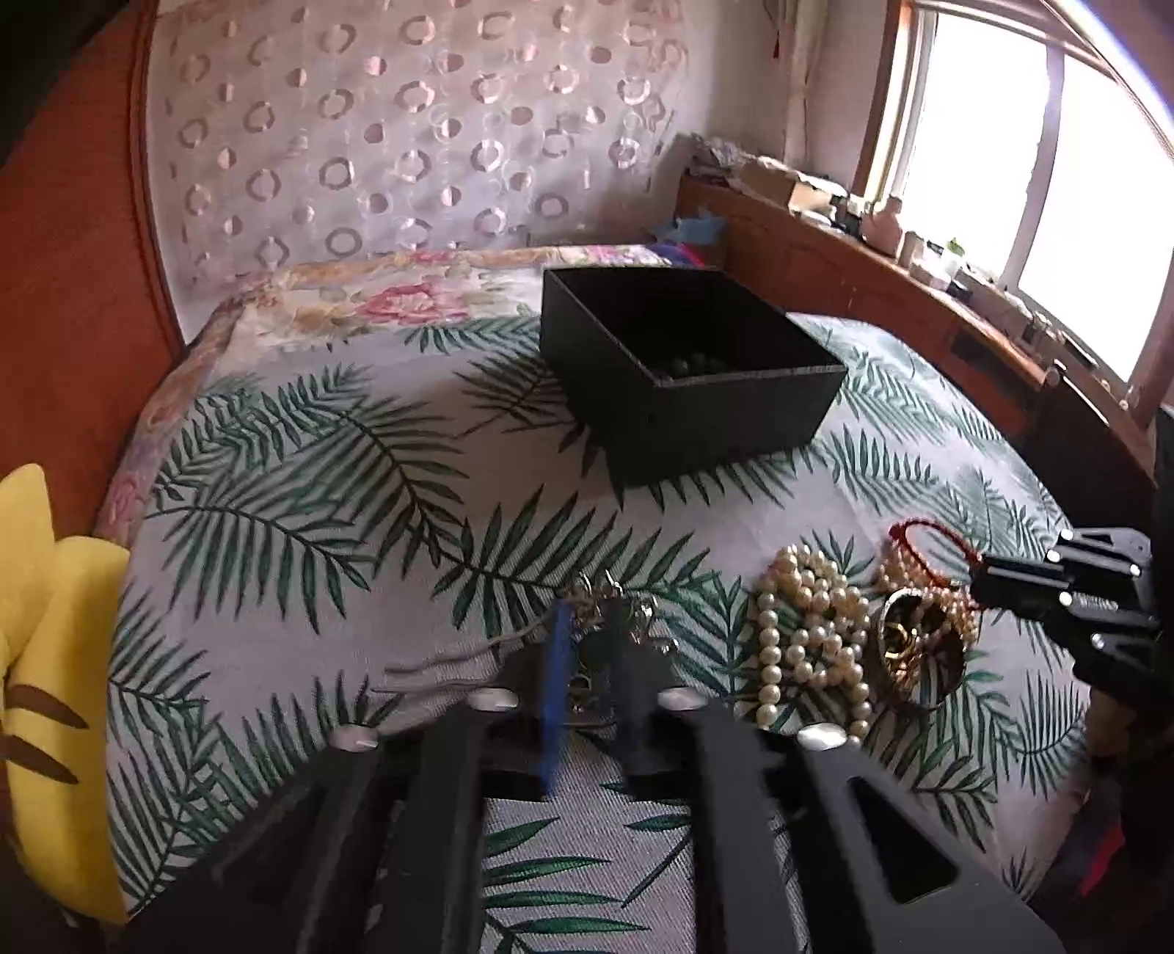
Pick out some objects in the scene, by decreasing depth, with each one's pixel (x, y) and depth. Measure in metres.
- cardboard box: [767, 178], 1.375 m
- black box: [609, 335], 0.182 m
- pearl necklace: [825, 653], 0.149 m
- brown bangle: [915, 657], 0.148 m

